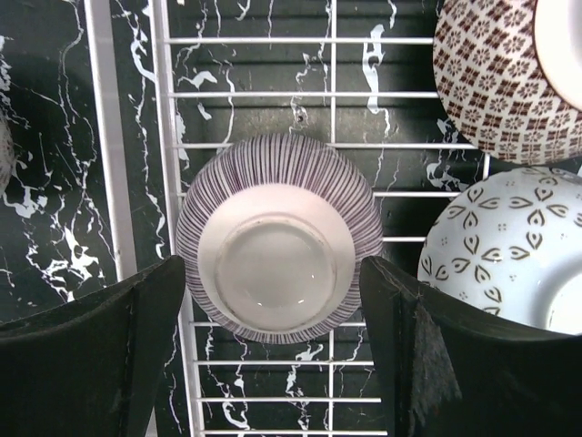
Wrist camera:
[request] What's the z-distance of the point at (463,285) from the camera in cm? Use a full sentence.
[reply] Along the camera's viewing axis, the point at (463,285) is 17.0 centimeters out.
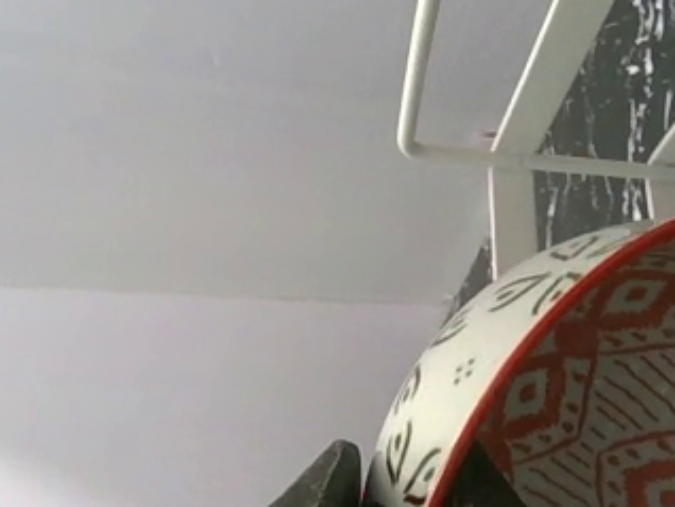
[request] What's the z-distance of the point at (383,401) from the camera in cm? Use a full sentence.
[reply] Along the camera's viewing axis, the point at (383,401) is 95.5 centimeters out.
